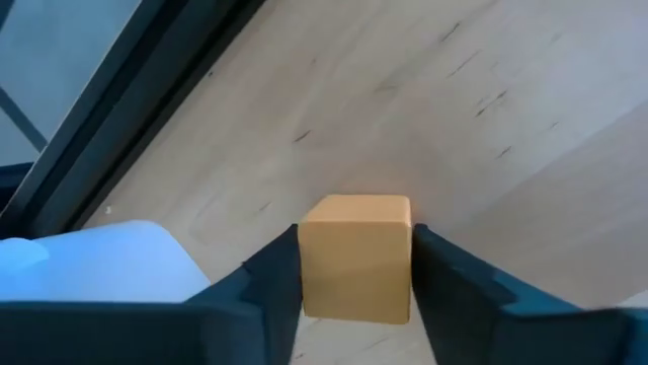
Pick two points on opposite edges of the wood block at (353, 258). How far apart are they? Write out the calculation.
Actual span ≈ 2.9 cm
Opposite edges: (301, 258), (410, 260)
Span in the image = √((410 - 301)² + (260 - 258)²) = 109 px
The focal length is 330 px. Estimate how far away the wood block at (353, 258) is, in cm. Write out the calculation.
Depth = focal length · actual span / span in the image = 330 · 2.9 / 109 = 8.8 cm
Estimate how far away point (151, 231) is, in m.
0.136
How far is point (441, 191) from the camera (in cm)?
10.7
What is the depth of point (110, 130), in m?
0.125
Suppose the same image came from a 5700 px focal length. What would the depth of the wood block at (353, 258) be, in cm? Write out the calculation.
Depth = focal length · actual span / span in the image = 5700 · 2.9 / 109 = 151.7 cm
